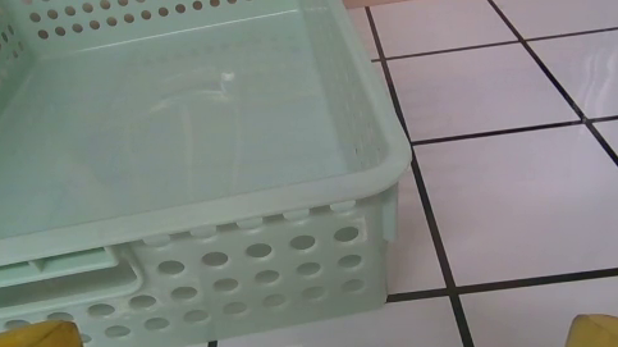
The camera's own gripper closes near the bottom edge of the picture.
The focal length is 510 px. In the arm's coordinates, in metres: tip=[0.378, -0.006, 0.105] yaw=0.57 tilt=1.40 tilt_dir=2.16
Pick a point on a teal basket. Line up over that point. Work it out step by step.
Teal basket: at (158, 153)
Where the gripper would land: below the picture
Gap right in the picture: about -0.109 m
Gap up in the picture: about 0.196 m
Picture right, in the arm's axes = (cos(yaw), sin(yaw)) = (cos(0.57), sin(0.57)) = (0.842, 0.540)
Picture up, in the arm's axes = (-sin(yaw), cos(yaw)) = (-0.540, 0.842)
Move = gap right * picture right + gap up * picture up = -0.109 * (0.842, 0.540) + 0.196 * (-0.540, 0.842) = (-0.198, 0.106) m
Goal = tip + move = (0.378, -0.006) + (-0.198, 0.106) = (0.180, 0.100) m
Length of the move = sqrt((-0.198)^2 + 0.106^2) = 0.225 m
Already lined up (within 0.02 m)? 0.225 >= 0.02, so no
